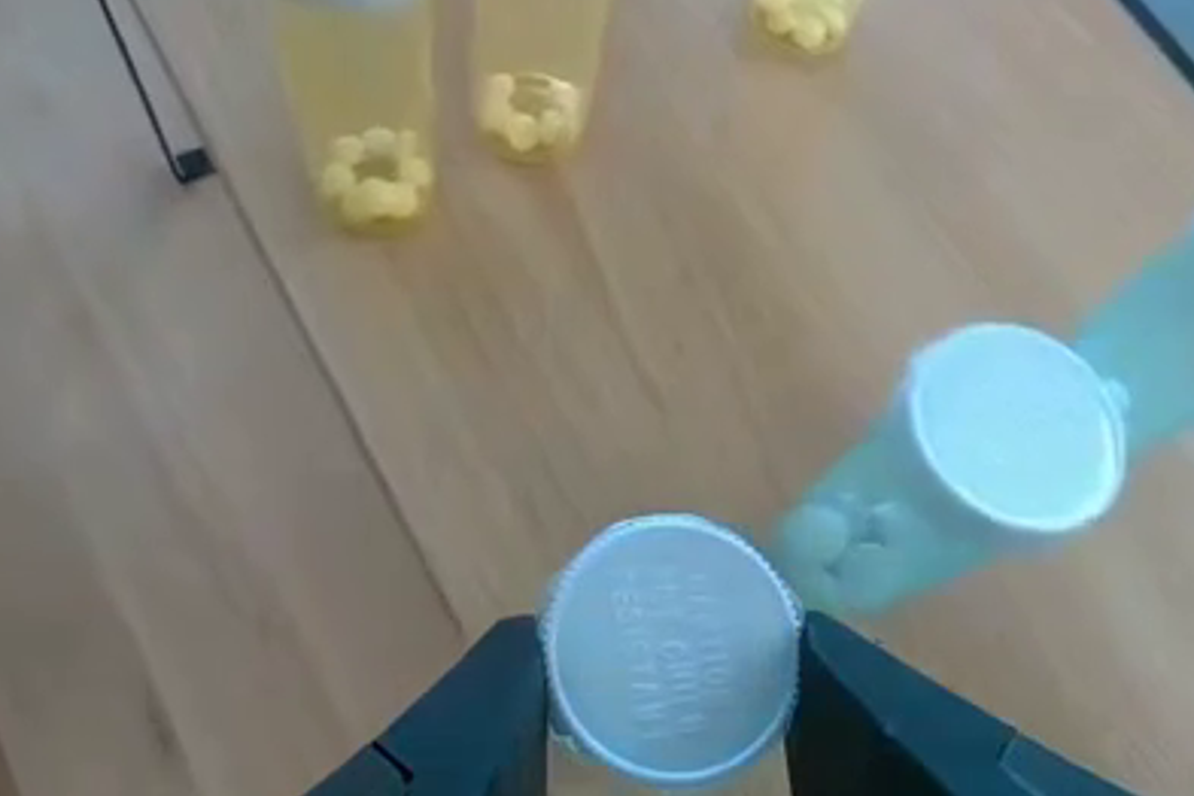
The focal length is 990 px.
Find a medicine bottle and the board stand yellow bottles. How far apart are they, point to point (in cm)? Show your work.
Medicine bottle: pixel (672, 645), depth ≈ 9.6 cm
Board stand yellow bottles: pixel (353, 65), depth ≈ 15.3 cm
Gap in the image plane ≈ 9.2 cm
Depth gap = 15.3 - 9.6 = 5.7 cm
Total distance = √(gap in the image plane² + depth gap²) = √(9.2² + 5.7²) = 10.8 cm
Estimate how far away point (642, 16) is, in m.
0.212
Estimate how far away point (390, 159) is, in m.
0.179
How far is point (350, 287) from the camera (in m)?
0.176
